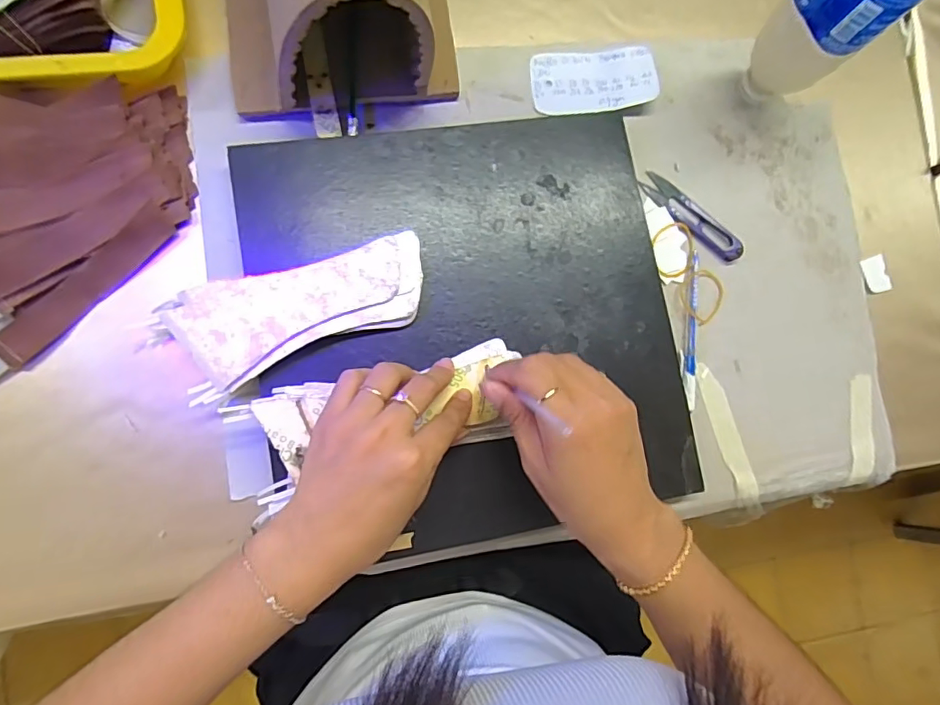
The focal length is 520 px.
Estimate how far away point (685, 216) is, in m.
0.430
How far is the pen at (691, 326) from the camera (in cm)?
42.8
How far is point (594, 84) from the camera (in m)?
0.428
